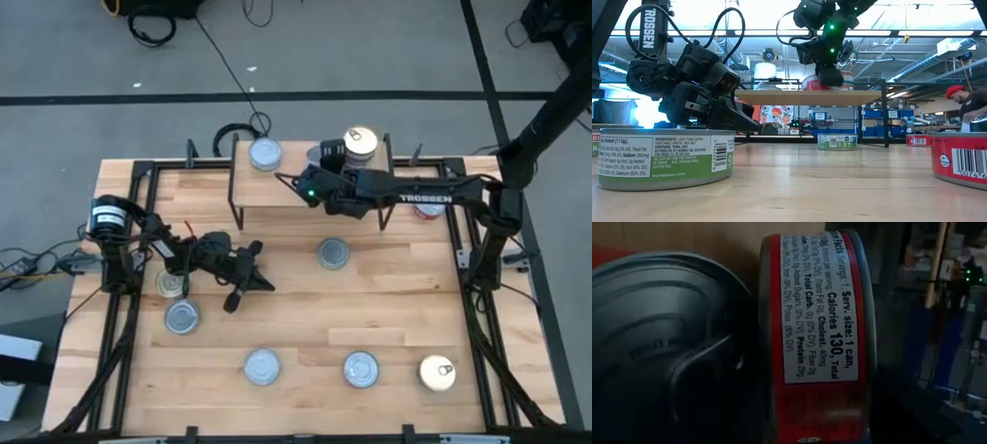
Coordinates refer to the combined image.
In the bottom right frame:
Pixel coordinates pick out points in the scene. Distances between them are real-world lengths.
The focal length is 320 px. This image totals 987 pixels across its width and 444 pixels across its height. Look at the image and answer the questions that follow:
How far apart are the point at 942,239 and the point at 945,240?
6.9 cm

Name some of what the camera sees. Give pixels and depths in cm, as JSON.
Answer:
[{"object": "red-labelled tin", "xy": [817, 333], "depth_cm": 9.0}]

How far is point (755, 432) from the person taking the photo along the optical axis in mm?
86

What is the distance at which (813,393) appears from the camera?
0.092 metres

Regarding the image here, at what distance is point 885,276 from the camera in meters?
2.911

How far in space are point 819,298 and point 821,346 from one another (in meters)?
0.014

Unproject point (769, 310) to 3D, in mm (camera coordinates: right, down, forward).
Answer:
(-6, -7, 91)

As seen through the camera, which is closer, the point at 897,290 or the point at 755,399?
the point at 755,399

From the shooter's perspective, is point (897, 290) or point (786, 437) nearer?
point (786, 437)

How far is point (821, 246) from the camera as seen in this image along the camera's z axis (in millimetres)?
99

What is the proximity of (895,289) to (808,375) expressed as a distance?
3.055 metres

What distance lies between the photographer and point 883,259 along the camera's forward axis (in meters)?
2.896

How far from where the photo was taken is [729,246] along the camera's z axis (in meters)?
0.133

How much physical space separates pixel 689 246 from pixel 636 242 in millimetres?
22

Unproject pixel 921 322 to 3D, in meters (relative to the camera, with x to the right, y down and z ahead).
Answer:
(1.502, -0.118, 3.625)

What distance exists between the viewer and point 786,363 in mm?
90

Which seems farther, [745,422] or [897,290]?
[897,290]

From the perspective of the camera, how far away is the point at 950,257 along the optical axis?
227.2cm
